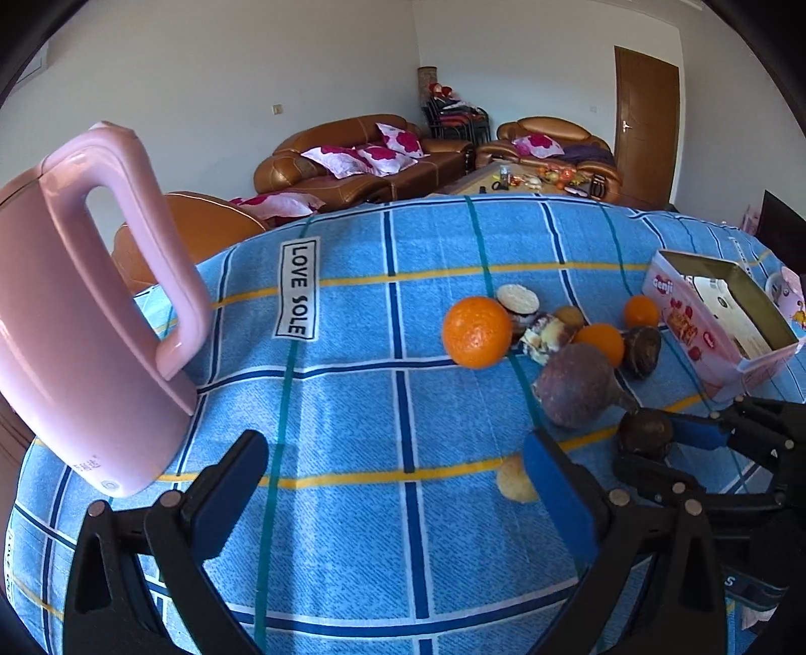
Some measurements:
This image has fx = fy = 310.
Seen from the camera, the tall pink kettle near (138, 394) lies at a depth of 146 millimeters.
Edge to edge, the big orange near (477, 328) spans 44 millimeters.
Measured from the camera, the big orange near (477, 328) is 179 millimeters away.
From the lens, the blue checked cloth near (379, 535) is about 127 millimeters away.
